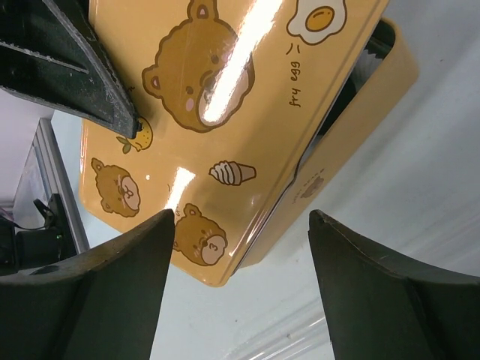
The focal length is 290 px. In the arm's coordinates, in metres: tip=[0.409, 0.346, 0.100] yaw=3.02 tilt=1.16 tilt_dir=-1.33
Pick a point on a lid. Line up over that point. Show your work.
Lid: pixel (234, 82)
Spot straight below the gripper: (241, 215)
Gap right in the picture ≈ 0.020 m, after correcting for the viewing angle (in raw pixels, the point is left of the landing spot)
Gap up in the picture ≈ 0.055 m
Picture right, in the arm's axes = (cos(yaw), sin(yaw)) = (cos(3.02), sin(3.02)) = (-0.993, 0.121)
Picture up, in the arm's axes = (-sin(yaw), cos(yaw)) = (-0.121, -0.993)
Move = gap right × picture right + gap up × picture up = 0.020 × (-0.993, 0.121) + 0.055 × (-0.121, -0.993) = (-0.027, -0.052) m
New position = tip + move = (0.409, 0.346) + (-0.027, -0.052) = (0.382, 0.294) m
Length of the move = √((-0.027)² + (-0.052)²) = 0.059 m
Lined up to begin with (within 0.02 m)? 0.059 ≥ 0.02, so no
